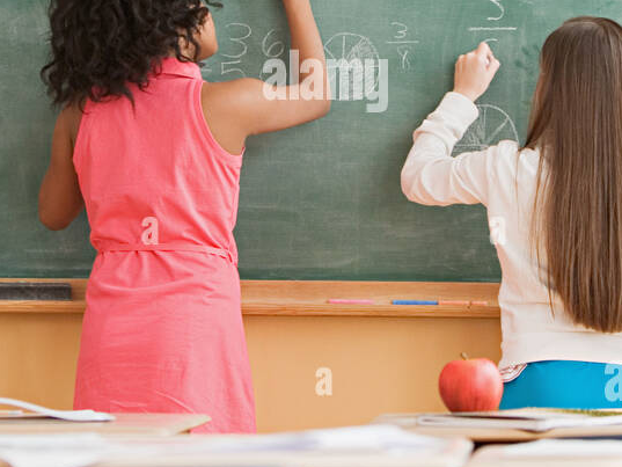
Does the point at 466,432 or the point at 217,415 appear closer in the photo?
the point at 466,432

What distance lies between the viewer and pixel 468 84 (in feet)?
9.23

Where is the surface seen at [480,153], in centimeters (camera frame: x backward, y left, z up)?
(-255, -37, 17)

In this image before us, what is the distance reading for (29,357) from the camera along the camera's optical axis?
2948mm

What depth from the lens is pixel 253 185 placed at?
2.88 m

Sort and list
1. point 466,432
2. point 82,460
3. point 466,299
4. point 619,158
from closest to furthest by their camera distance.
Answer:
1. point 82,460
2. point 466,432
3. point 619,158
4. point 466,299

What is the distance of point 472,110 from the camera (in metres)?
2.76

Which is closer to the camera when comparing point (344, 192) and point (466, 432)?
point (466, 432)

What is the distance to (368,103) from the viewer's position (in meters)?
2.87

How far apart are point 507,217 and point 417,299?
1.57 feet

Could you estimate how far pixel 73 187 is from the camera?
2.76 m

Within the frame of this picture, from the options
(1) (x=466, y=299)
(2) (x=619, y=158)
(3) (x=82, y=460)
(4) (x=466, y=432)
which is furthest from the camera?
(1) (x=466, y=299)

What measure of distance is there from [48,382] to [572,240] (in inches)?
53.7

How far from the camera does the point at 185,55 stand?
264cm

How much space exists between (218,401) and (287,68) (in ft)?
2.79

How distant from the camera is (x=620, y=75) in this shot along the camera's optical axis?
2.38 metres

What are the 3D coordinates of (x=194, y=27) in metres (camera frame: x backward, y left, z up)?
(-2.58, 0.26, 0.45)

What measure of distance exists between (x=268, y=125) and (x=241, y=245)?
411 mm

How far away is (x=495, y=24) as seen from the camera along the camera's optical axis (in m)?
2.85

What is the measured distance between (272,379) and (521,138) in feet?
2.77

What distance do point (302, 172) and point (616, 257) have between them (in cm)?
86

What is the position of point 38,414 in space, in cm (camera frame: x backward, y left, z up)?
(-195, 44, -29)

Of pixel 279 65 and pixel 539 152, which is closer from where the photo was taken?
pixel 539 152
